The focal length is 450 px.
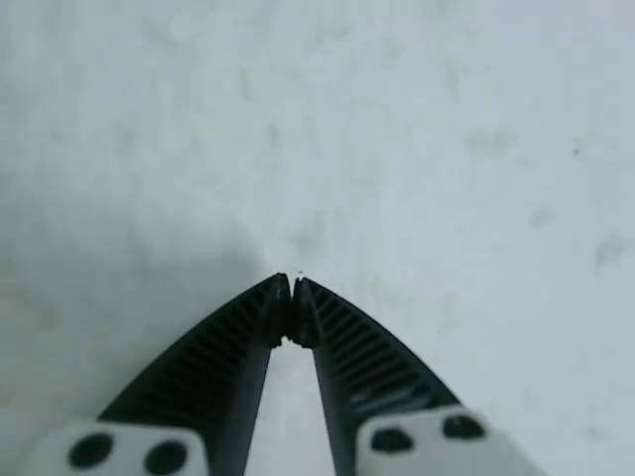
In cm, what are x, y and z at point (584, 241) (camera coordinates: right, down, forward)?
(10.1, 0.1, 17.5)

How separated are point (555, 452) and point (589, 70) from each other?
0.149 meters

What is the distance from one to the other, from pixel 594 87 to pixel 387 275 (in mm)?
118

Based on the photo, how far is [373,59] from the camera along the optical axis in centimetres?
15.3

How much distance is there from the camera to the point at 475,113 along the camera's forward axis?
0.163 meters

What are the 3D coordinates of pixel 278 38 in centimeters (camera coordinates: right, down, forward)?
(-1.5, -6.4, 14.3)

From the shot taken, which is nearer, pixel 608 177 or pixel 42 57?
pixel 42 57

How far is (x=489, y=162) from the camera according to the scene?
16.4 centimetres

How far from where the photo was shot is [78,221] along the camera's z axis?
0.124 meters

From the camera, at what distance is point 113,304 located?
0.411 feet

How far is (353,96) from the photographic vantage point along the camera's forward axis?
0.150m

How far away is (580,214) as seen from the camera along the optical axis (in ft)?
0.576

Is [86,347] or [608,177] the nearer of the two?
[86,347]

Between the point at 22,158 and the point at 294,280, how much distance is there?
8.2cm

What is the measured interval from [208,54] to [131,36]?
0.022m

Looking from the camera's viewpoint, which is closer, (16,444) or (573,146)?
(16,444)

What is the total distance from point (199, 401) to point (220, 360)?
1.1 cm

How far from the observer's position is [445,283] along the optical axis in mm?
157

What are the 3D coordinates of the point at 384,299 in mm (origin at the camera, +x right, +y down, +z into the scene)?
(20, 21, 149)

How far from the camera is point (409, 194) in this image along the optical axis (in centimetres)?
15.4

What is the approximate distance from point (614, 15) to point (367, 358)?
185mm
